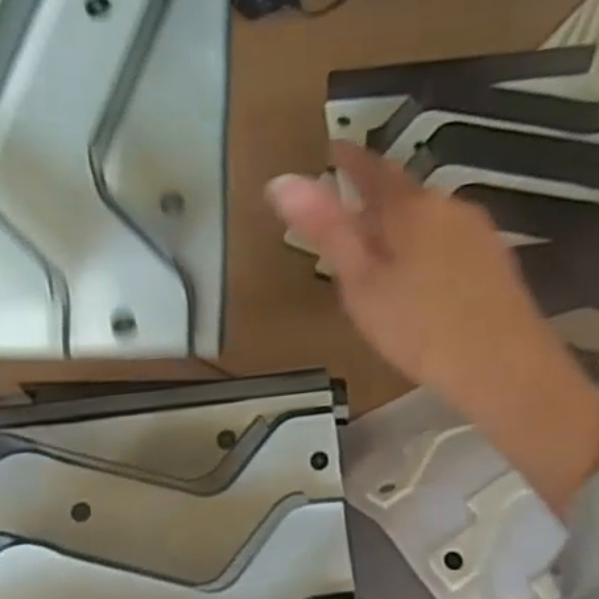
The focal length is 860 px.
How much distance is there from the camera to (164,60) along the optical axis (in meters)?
0.396

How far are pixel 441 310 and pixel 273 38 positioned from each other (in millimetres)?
536

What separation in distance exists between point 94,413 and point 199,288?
0.570 feet

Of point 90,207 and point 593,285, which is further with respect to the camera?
point 593,285

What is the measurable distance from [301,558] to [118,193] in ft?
0.778

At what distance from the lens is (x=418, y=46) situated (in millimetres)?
779

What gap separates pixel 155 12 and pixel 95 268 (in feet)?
0.390

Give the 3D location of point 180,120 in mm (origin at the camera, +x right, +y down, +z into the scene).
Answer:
(-54, -81, 397)

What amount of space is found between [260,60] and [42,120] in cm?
40.3

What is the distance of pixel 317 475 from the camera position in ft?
1.673

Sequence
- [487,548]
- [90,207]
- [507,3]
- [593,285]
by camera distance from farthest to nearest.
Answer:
[507,3], [593,285], [487,548], [90,207]

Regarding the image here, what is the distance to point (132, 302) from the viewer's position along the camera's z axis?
393 mm

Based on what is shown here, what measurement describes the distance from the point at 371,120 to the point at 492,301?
0.377 meters

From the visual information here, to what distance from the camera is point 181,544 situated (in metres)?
0.504

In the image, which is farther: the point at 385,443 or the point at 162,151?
the point at 385,443

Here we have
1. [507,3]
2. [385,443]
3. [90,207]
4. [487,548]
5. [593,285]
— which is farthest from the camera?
[507,3]

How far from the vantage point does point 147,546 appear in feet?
1.659

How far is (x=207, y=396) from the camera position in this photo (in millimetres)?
525

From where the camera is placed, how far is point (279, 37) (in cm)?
78.0

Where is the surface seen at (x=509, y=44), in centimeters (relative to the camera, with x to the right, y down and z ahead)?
(18.8, -22.8, 77.2)

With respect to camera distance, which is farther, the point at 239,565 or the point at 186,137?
the point at 239,565

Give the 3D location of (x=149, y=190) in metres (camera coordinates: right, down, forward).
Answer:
(-0.068, -0.049, 0.397)

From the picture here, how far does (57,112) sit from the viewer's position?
0.390 meters
